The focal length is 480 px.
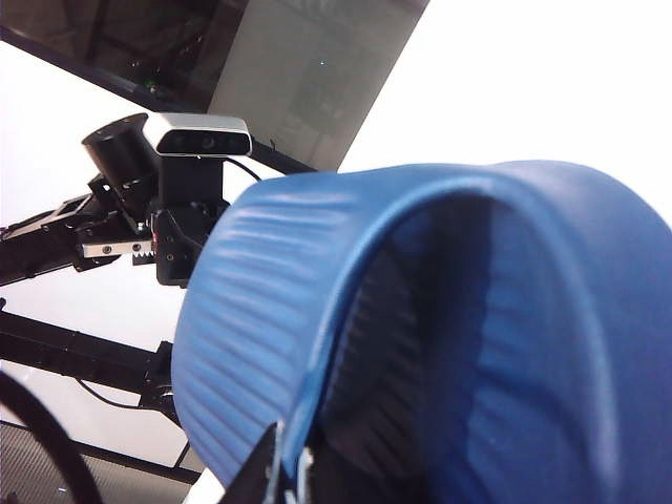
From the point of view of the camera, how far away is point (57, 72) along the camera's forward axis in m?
0.960

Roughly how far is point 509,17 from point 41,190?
1030mm

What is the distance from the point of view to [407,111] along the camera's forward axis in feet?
1.808

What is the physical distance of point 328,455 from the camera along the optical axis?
86 millimetres

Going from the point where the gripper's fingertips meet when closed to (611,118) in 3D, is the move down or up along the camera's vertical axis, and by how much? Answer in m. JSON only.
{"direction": "up", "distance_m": 0.100}

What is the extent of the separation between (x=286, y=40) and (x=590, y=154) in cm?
286.9

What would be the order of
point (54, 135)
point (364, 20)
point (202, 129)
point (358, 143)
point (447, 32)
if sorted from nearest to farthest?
point (202, 129) < point (447, 32) < point (358, 143) < point (54, 135) < point (364, 20)

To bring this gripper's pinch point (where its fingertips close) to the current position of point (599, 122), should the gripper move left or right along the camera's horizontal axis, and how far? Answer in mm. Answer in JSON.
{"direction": "right", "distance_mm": 134}

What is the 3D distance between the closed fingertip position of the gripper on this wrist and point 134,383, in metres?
0.556

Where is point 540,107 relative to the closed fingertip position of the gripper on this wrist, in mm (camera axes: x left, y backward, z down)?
(-129, -195, -124)

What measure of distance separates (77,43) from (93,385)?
351.0 centimetres

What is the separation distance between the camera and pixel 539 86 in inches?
11.90

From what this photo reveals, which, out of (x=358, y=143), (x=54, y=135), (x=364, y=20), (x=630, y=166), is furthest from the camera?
(x=364, y=20)

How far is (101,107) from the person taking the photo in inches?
38.71

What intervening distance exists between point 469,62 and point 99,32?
3.626 meters

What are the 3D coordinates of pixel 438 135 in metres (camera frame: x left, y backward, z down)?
(-0.088, -0.434, -0.104)

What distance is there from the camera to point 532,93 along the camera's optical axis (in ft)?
1.003

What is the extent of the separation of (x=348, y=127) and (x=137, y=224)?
2.633 metres

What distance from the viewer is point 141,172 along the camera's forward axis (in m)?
0.420

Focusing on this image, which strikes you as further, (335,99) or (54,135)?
(335,99)

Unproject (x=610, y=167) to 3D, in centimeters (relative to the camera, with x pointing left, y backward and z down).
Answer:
(-12.0, -21.4, -3.7)

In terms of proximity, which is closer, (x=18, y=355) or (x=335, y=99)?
(x=18, y=355)

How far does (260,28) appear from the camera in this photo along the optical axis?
2.790 metres

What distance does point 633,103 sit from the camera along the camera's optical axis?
217 millimetres

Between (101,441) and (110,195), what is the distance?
4.364 feet

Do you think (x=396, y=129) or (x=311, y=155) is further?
(x=311, y=155)

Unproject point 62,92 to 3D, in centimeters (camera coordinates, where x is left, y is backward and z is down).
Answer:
(56.8, -97.5, -32.0)
